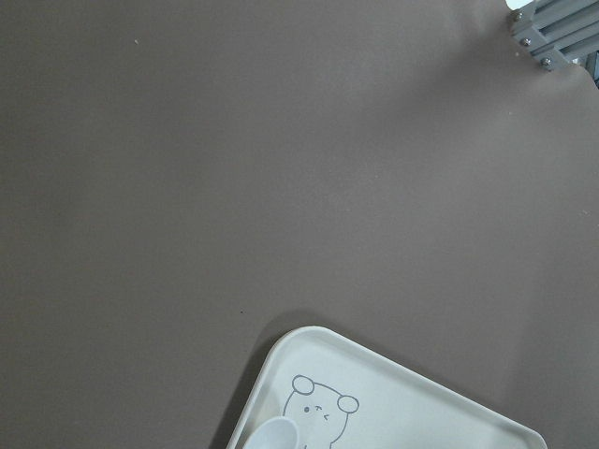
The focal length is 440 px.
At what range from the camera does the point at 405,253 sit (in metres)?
0.356

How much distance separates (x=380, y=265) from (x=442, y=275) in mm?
65

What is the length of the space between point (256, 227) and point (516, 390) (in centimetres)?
29.3

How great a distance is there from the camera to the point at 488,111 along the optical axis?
0.409 metres

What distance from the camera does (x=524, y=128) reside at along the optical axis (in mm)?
431

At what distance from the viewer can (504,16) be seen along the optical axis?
1.405 feet

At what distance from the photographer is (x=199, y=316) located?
0.280 m

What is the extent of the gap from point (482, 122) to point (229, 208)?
25.8 centimetres

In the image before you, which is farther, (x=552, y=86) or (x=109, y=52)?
(x=552, y=86)

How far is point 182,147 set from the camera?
11.11 inches

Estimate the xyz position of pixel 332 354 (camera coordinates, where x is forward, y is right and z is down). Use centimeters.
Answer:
(31.8, 2.4, 9.4)

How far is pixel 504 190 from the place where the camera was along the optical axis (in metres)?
0.412

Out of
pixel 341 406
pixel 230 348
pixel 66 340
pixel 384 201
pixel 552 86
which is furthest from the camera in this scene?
pixel 552 86

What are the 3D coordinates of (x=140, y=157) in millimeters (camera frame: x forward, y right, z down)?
(270, -99, -43)

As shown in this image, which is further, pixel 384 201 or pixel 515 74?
pixel 515 74

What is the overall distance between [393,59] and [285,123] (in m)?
0.120

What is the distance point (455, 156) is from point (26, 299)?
0.340 metres

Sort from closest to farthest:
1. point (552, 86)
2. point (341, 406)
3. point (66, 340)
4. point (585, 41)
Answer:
point (66, 340)
point (341, 406)
point (585, 41)
point (552, 86)

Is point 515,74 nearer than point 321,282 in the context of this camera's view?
No

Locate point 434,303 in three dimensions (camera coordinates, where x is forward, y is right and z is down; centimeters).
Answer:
(36.6, 11.3, 6.4)

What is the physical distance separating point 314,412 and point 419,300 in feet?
0.405

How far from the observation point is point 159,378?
267mm

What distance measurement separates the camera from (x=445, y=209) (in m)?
0.378
